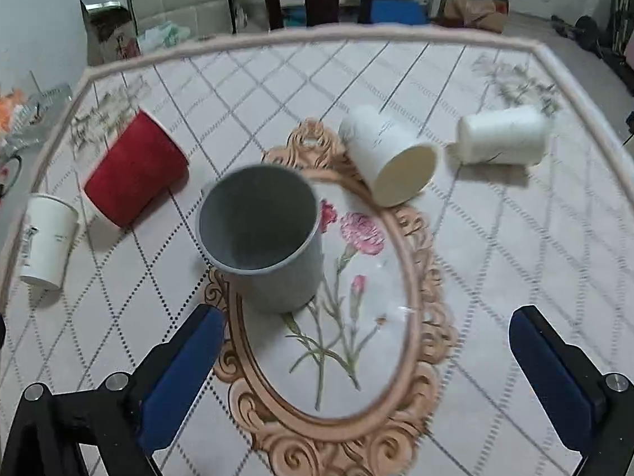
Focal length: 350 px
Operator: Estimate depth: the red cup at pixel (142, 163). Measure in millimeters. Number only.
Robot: 282
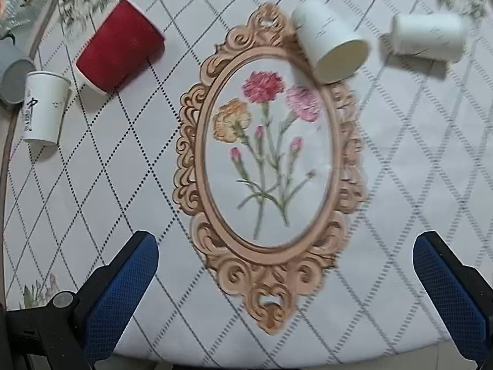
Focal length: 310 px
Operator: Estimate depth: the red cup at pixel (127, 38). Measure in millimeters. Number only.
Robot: 311
